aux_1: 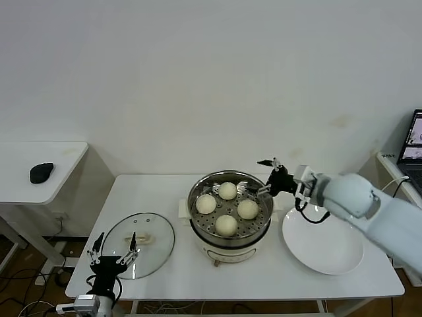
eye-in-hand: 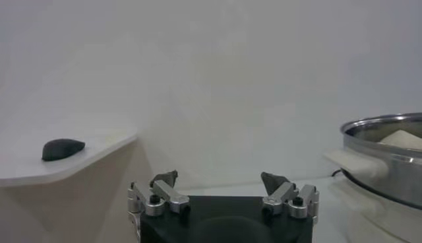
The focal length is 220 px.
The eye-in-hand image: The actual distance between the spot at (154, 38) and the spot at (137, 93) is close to 0.18 m.
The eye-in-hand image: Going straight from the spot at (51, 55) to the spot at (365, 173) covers 0.87 m.
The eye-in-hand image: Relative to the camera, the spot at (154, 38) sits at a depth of 0.65 m.
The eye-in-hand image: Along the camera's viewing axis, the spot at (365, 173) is 0.30 m out.
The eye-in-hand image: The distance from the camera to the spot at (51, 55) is 0.69 m.
